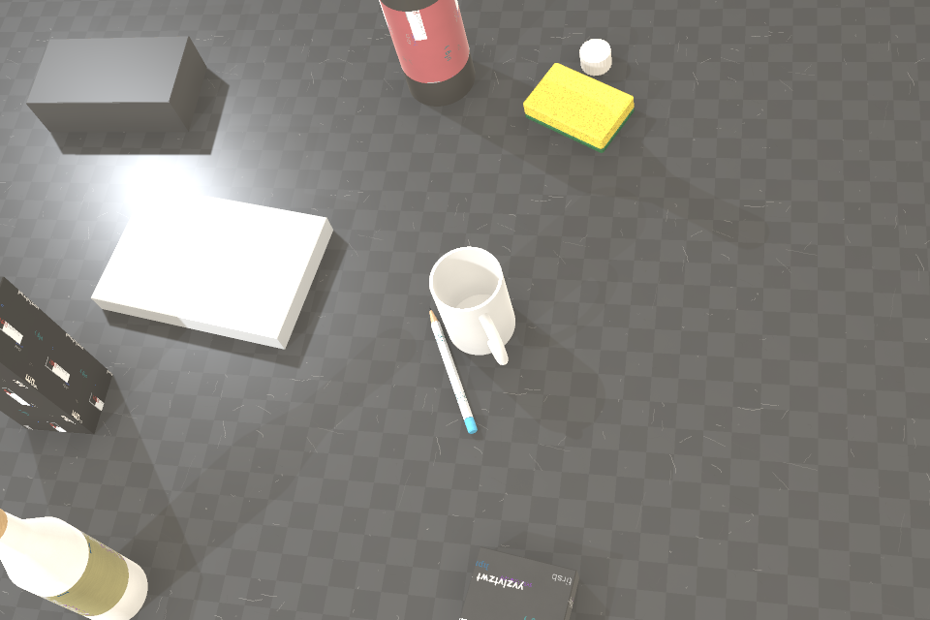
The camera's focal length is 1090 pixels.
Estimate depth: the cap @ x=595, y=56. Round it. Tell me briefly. The range from the camera to the cap @ x=595, y=56 is 117 centimeters.
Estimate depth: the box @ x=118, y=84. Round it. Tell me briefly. The range from the camera to the box @ x=118, y=84 is 122 centimeters.
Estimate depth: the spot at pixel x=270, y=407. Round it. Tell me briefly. The range from the camera to the spot at pixel x=270, y=407 is 106 centimeters.
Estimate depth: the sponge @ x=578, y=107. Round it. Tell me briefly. The range from the camera to the sponge @ x=578, y=107 is 114 centimeters.
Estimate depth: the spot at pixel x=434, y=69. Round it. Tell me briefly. The range from the camera to the spot at pixel x=434, y=69 is 114 centimeters.
